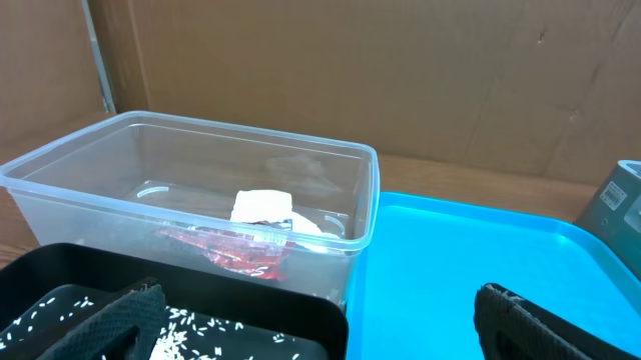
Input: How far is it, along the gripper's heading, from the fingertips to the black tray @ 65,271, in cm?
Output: Estimated 15.0 cm.
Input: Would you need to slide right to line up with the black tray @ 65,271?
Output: No.
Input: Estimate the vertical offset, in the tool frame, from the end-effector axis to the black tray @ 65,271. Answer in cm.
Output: It's 12.6 cm down.
